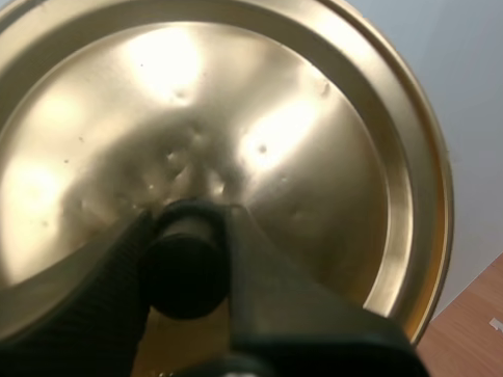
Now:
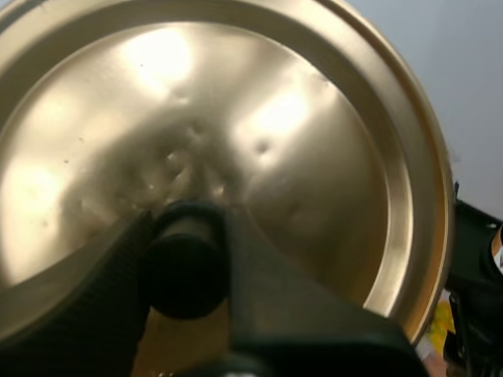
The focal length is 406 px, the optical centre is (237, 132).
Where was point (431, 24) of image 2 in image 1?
[431, 5]
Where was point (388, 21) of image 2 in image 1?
out of view
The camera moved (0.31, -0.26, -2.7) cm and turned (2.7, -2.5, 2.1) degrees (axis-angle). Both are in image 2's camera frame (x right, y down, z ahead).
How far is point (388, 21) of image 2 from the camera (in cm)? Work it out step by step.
Same point in image 1: out of view, so can't triangulate
Depth ≈ 47.3 cm
